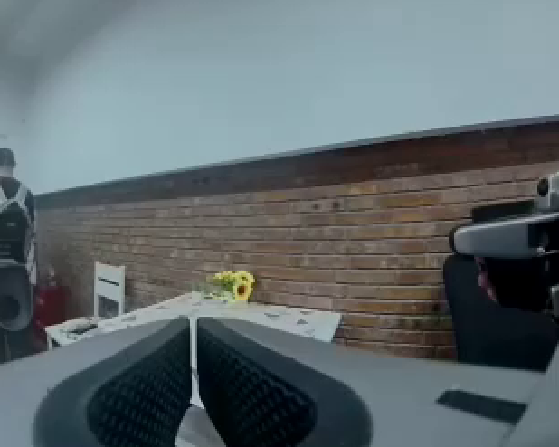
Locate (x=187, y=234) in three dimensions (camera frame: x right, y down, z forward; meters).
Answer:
(-0.508, 0.069, 1.468)

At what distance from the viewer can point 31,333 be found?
1.453 m

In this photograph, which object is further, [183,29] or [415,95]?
[183,29]

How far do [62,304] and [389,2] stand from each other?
315.3cm

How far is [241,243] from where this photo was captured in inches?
53.19

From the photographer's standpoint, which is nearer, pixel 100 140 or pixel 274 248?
pixel 274 248

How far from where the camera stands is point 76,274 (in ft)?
6.227

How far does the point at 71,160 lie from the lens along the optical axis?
5.548 feet

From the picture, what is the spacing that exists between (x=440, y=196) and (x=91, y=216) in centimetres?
222.6

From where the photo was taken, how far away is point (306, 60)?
1.051m

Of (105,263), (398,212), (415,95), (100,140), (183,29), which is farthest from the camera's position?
(105,263)

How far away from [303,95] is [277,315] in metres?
0.920

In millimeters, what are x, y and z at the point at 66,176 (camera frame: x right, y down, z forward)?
(-1694, -348, 1722)

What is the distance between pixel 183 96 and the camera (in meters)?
1.277

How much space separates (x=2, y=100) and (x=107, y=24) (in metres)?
1.750

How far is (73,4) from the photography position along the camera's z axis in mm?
1468

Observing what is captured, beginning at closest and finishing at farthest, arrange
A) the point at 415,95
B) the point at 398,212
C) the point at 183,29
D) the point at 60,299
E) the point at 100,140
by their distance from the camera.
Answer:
the point at 415,95 → the point at 398,212 → the point at 183,29 → the point at 100,140 → the point at 60,299

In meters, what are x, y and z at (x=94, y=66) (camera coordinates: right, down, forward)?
(-1.386, -1.238, 1.571)

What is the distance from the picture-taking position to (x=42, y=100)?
1916 mm

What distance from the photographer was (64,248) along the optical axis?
1985mm

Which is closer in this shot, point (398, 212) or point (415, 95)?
point (415, 95)

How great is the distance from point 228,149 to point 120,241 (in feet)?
3.616

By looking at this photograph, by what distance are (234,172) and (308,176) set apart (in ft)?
1.243
